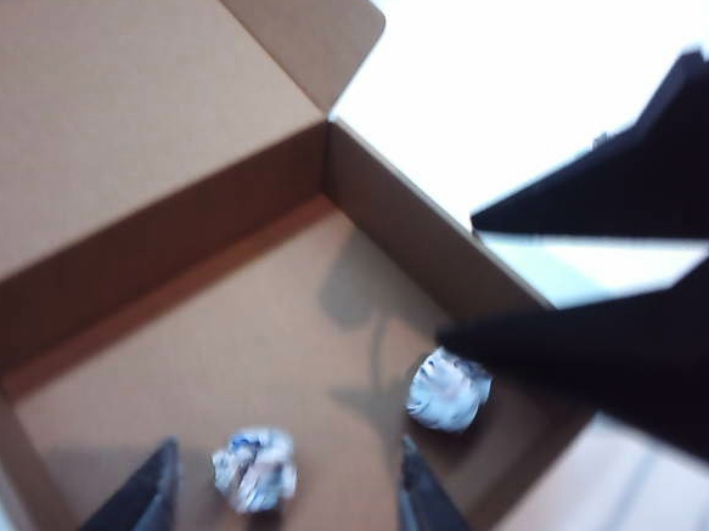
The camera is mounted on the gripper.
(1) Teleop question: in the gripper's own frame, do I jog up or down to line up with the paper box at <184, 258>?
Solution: The gripper should go down.
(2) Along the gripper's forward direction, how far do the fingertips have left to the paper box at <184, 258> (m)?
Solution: Estimated 0.185 metres.
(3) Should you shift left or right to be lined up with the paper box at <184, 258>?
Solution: Hmm, left.
